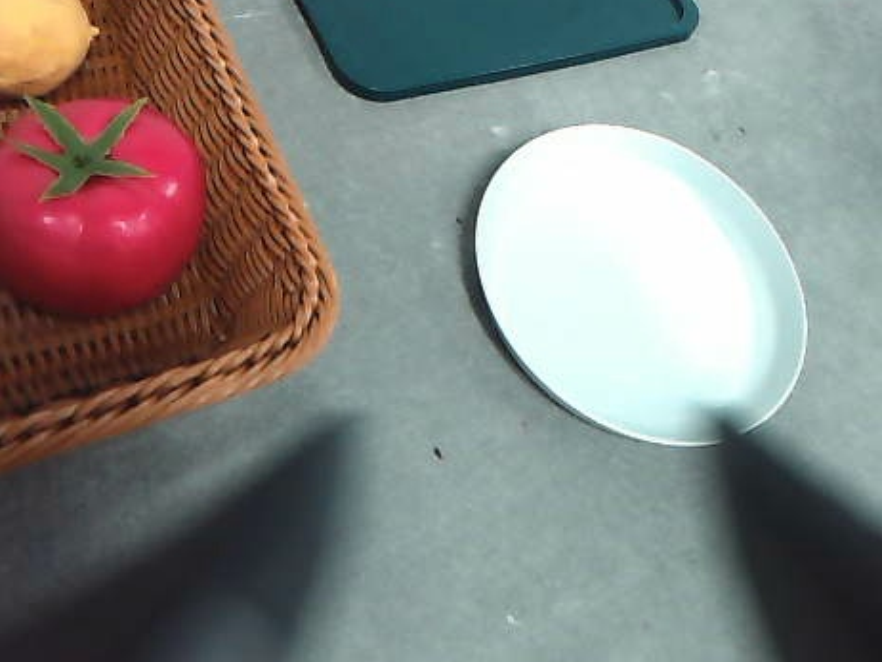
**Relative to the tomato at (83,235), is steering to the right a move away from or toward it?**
away from

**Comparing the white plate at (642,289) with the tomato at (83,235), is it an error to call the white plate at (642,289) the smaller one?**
yes

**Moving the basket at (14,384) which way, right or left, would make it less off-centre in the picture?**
right

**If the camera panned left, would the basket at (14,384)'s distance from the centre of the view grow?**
no

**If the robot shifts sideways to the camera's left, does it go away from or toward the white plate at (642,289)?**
away from

